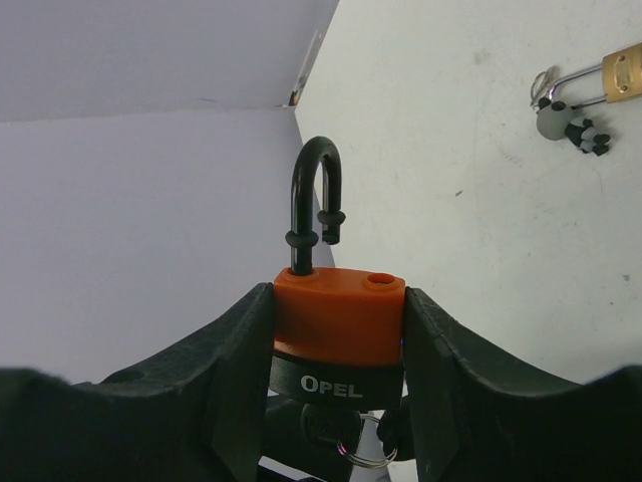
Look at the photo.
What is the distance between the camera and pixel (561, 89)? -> 31.0 centimeters.
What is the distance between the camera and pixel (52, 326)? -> 68.7 centimeters.
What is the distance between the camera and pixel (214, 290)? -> 77.3 centimeters.
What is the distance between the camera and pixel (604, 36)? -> 27.3 centimeters.
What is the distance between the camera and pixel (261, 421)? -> 11.5 centimeters.
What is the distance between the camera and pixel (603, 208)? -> 29.1 centimeters.
